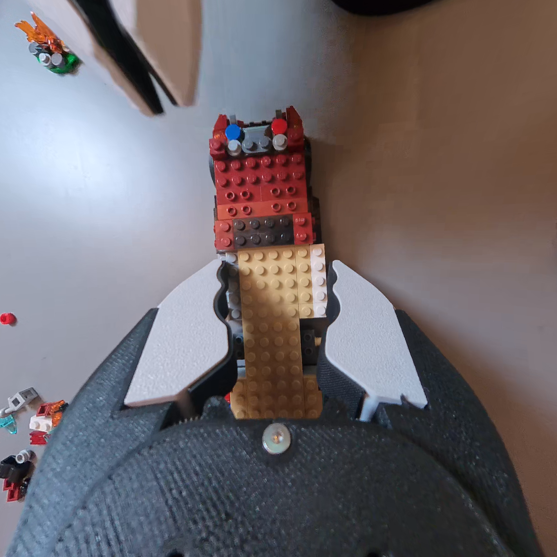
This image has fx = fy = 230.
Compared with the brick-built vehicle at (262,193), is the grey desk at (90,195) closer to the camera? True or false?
False

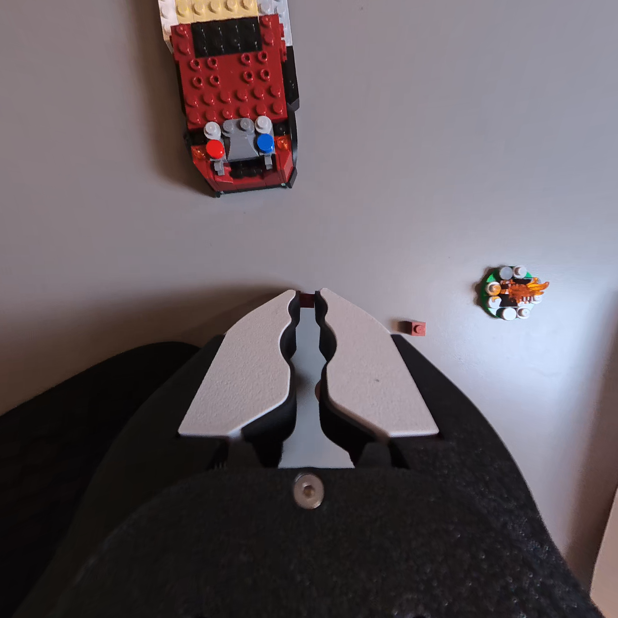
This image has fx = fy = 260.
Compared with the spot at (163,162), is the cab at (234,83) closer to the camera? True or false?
True

